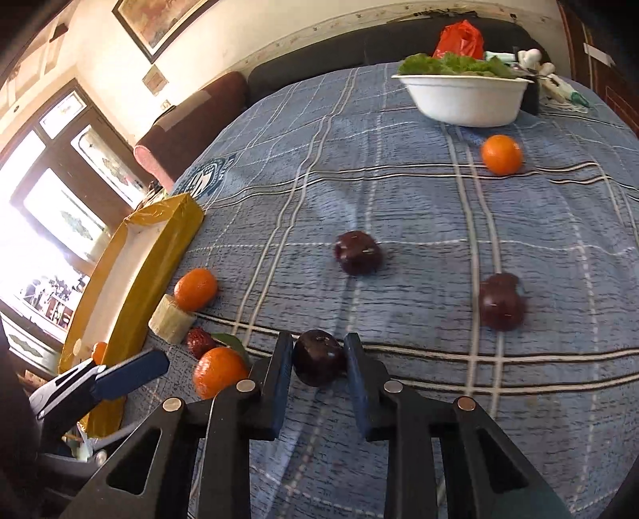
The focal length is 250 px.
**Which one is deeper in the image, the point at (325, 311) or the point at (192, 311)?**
the point at (192, 311)

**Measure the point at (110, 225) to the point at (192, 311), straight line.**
3208 mm

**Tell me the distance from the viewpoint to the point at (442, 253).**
131 mm

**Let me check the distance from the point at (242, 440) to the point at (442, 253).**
135 mm

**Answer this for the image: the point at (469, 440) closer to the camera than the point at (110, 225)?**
yes

